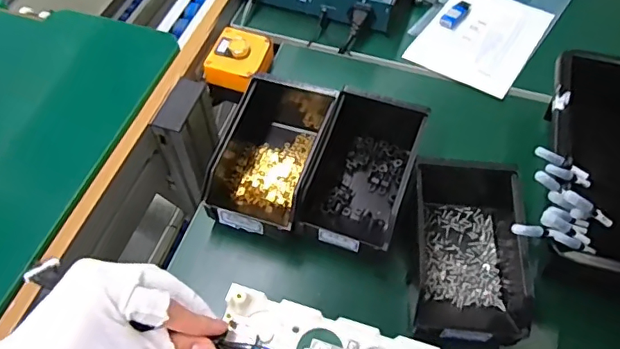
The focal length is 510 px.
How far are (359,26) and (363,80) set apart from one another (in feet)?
0.245

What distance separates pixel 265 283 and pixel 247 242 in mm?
49

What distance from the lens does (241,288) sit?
1.210 feet

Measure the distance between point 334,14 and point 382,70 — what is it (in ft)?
0.362

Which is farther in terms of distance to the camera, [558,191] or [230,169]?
[230,169]

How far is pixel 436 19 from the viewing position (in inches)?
30.27

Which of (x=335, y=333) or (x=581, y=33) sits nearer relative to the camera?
(x=335, y=333)

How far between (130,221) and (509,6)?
2.053 ft

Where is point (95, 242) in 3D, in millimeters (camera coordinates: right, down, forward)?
(-242, 77, 572)

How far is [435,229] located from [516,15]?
394 mm

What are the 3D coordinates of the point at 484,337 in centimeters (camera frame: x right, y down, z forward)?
(16.1, 15.0, 47.3)

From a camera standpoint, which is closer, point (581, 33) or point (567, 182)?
point (567, 182)

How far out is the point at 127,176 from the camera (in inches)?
23.59

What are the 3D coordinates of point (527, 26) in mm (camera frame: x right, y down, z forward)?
(316, -216, 752)

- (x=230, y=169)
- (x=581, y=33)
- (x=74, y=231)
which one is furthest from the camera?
(x=581, y=33)

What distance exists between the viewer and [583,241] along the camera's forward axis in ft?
1.565

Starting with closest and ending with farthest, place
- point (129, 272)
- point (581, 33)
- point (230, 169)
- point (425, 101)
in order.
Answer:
point (129, 272)
point (230, 169)
point (425, 101)
point (581, 33)

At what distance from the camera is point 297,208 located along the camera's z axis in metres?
0.523

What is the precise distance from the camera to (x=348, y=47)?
0.724m

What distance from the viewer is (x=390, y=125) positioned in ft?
2.055

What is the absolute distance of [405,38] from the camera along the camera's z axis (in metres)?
0.749

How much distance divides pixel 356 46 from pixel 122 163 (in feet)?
1.196

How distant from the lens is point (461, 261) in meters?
0.549
